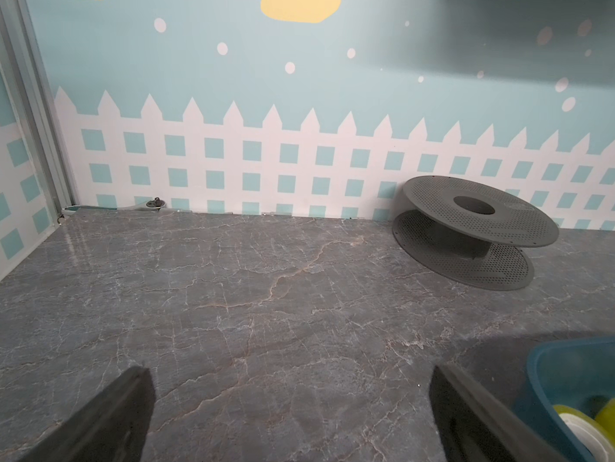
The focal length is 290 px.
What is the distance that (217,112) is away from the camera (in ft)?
1.401

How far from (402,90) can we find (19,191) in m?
0.570

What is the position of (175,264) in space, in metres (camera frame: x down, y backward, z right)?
(0.038, -0.349, -0.163)

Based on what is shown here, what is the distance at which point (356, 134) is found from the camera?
474mm

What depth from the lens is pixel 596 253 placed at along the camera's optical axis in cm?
51.1

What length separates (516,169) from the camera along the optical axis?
21.45 inches

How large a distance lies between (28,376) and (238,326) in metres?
0.169

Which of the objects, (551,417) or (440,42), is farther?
(440,42)

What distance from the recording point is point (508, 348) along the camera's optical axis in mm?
320

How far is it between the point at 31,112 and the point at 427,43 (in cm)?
56.6

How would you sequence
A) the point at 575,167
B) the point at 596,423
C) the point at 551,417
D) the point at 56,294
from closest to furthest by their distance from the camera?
the point at 551,417 → the point at 596,423 → the point at 56,294 → the point at 575,167

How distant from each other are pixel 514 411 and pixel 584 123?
51.7 cm

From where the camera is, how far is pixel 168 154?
445 millimetres

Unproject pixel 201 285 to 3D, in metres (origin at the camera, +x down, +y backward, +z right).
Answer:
(0.058, -0.327, -0.121)

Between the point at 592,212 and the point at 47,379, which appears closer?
the point at 47,379

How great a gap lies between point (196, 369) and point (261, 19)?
1.323 feet

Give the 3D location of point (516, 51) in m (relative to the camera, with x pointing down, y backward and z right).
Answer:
(-0.250, -0.447, 0.308)

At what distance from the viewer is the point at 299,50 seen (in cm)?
40.4

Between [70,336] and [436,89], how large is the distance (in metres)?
0.546

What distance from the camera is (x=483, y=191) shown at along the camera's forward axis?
48.8 centimetres

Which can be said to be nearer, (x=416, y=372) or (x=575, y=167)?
(x=416, y=372)

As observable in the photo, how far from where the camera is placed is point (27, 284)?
0.951 ft

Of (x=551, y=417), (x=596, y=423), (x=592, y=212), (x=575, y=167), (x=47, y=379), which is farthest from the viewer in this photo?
(x=592, y=212)
